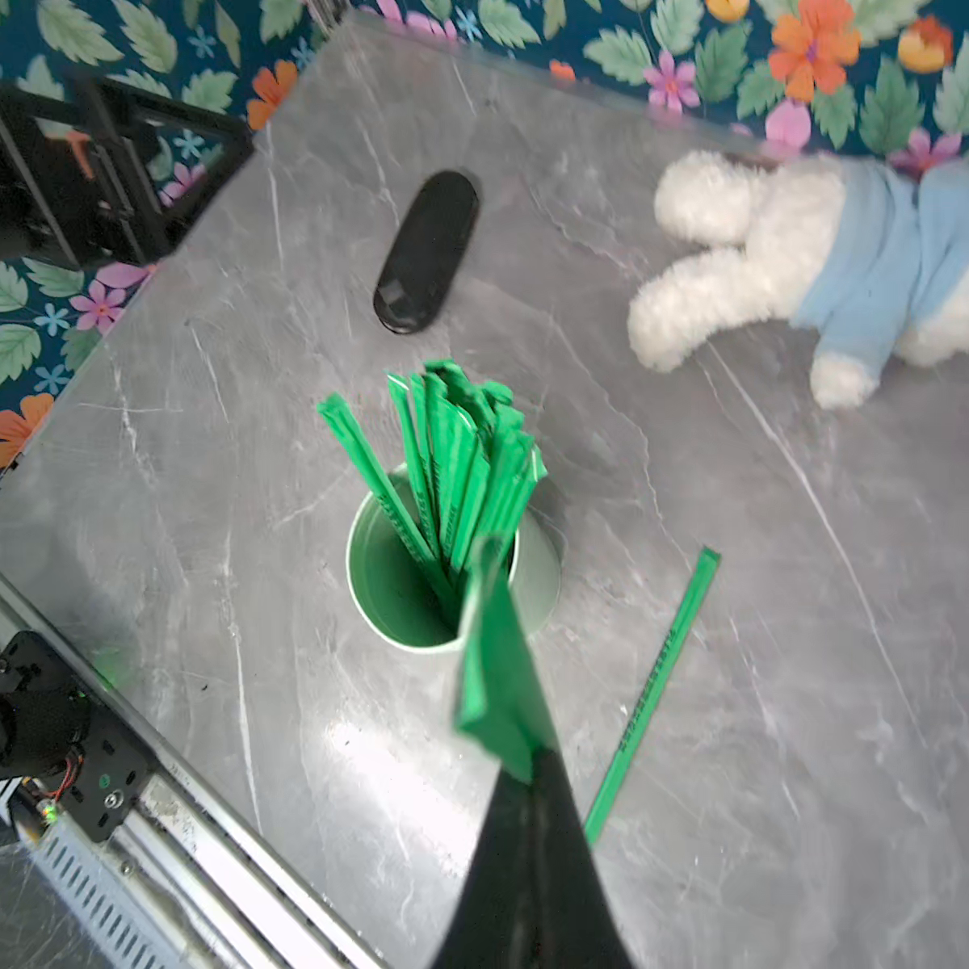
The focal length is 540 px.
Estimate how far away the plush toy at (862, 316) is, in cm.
33.7
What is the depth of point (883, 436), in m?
0.420
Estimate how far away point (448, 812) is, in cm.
41.0
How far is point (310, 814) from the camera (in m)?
0.430
